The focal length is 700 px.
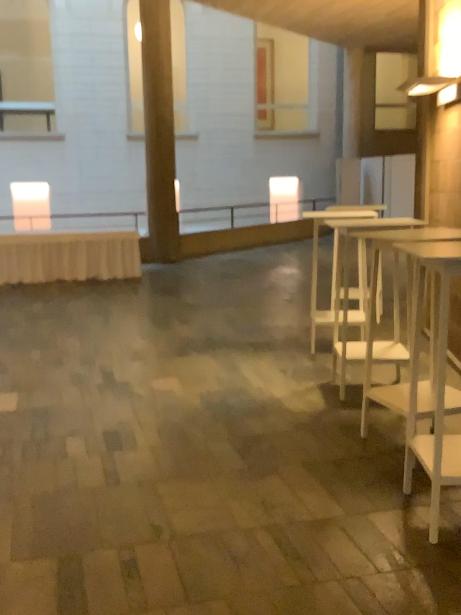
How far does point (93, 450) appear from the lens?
3906mm

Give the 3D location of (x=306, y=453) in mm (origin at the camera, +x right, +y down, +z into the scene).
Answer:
(406, 785, 3833)

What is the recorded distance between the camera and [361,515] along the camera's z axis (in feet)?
10.3

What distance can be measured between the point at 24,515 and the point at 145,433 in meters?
1.10

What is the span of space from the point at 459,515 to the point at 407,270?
1.11m

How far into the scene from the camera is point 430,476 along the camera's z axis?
298 cm

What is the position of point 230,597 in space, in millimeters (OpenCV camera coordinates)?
(0, 1034, 2546)

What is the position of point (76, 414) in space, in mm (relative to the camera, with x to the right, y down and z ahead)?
(-980, 680, 4487)

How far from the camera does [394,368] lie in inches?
156

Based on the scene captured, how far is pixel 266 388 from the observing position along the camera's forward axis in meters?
4.97

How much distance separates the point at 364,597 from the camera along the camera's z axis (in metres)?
2.55

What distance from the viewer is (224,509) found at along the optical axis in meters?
3.21

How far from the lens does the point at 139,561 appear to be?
2.77 metres

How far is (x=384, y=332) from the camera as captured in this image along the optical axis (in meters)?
4.06
